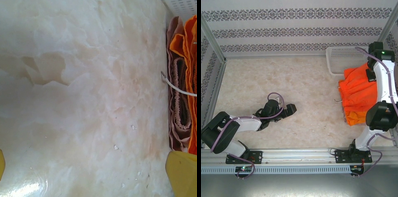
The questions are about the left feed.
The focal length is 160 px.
**Question:** How far forward of the tool tip is the dusty pink shorts at (179, 102), along the tool axis (centimeters)?
**Answer:** The gripper's remaining advance to be level with the dusty pink shorts at (179, 102) is 24.4 cm.

**Question:** L/R offset to the dusty pink shorts at (179, 102) from the tips (centimeters)?
**Answer:** The sideways correction needed to align the end effector with the dusty pink shorts at (179, 102) is 20.6 cm to the right.

